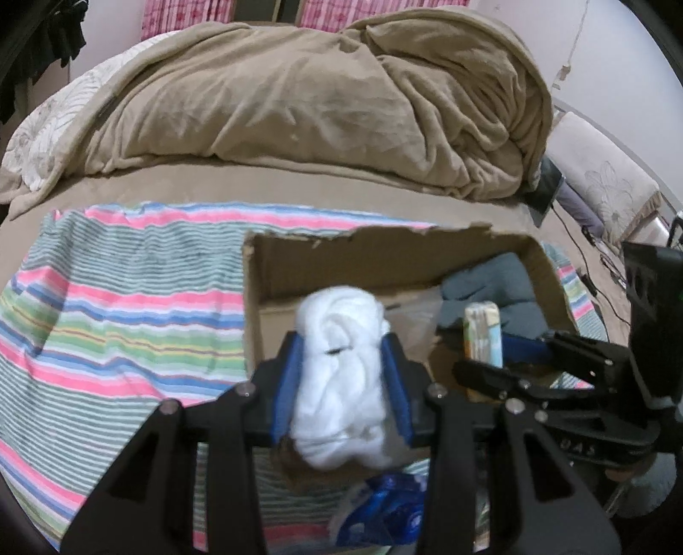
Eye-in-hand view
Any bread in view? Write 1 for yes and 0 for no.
0
please estimate depth for the point at (159, 105)
In inches, please. Roughly is fine. Leave out the unit.
10
Let me know the depth of the bed at (299, 188). In inches, please. Roughly is fine. Leave out the unit.
14
What's the depth of the pastel striped towel at (120, 308) in this frame? In inches, please. Roughly is fine. Leave out the unit.
6
